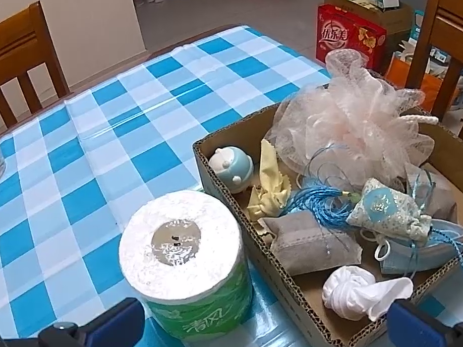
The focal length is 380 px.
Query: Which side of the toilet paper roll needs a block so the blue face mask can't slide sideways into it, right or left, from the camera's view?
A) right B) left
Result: A
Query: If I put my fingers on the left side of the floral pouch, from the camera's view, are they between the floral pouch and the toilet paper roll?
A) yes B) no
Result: A
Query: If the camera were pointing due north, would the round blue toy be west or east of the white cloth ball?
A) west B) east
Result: A
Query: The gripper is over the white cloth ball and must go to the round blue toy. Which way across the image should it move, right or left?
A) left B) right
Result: A
